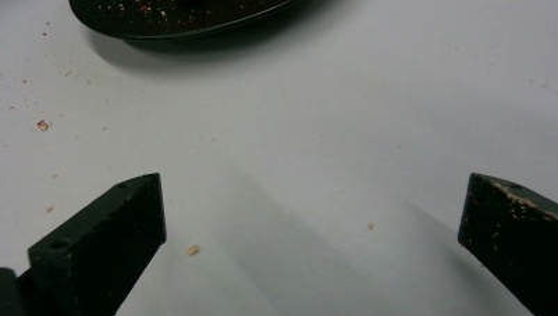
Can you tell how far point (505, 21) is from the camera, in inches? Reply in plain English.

Point (505, 21) appears at a camera distance of 6.1 in.

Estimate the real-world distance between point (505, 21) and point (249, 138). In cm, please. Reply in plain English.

Between point (505, 21) and point (249, 138), the distance is 14.7 cm.

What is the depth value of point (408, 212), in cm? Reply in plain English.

Point (408, 212) is at a depth of 11.2 cm.

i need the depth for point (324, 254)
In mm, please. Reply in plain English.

In this image, the depth of point (324, 254) is roughly 109 mm.

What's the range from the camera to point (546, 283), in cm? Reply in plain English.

The distance between the lens and point (546, 283) is 6.3 cm.

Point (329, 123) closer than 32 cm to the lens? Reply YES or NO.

YES.

